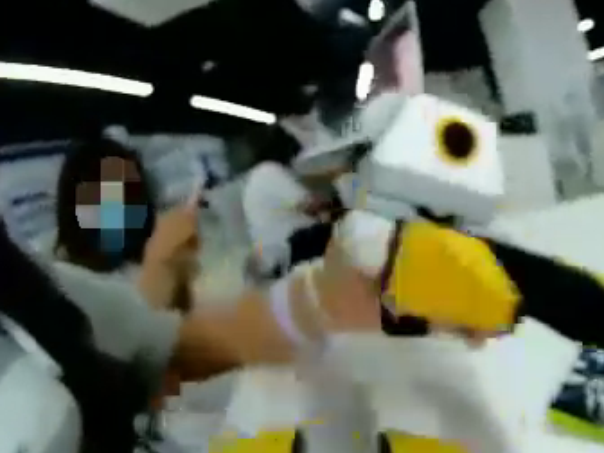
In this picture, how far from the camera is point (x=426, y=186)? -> 7.4 in
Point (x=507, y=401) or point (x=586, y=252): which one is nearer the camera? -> point (x=507, y=401)
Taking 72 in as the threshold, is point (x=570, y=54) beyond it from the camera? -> yes
